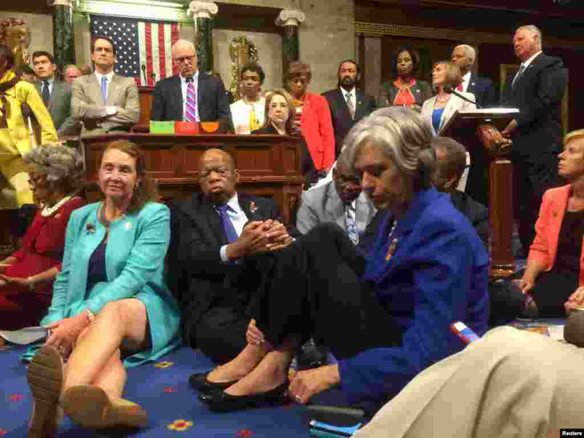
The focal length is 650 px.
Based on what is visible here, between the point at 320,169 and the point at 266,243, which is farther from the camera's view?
the point at 320,169

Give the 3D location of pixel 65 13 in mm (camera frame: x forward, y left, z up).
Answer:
(8312, 2888, 2626)

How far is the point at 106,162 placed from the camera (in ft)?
8.70

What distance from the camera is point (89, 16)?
873 cm

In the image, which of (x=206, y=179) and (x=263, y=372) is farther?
(x=206, y=179)

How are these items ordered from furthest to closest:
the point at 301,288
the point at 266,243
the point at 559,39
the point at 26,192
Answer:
the point at 559,39, the point at 26,192, the point at 266,243, the point at 301,288

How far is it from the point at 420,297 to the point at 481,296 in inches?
7.1

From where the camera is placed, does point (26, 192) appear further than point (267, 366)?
Yes

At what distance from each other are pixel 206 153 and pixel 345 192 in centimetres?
70

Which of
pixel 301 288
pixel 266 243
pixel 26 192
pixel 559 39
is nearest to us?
pixel 301 288

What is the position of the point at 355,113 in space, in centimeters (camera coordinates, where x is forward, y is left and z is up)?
(564, -55, 91)

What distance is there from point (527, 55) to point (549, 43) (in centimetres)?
689

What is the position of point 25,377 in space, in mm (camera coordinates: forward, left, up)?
(2559, 1048, -622)

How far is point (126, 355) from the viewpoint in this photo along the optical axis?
8.86ft

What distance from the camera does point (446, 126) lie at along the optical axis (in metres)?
3.68

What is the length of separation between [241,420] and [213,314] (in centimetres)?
77

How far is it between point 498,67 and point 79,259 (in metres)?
9.35

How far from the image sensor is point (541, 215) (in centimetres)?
325

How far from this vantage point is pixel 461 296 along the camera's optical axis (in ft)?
4.97

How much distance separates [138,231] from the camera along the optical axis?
268 cm

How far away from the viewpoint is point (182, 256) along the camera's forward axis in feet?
9.52

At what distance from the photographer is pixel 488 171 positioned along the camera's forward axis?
3914 millimetres

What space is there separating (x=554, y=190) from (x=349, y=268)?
1840 mm
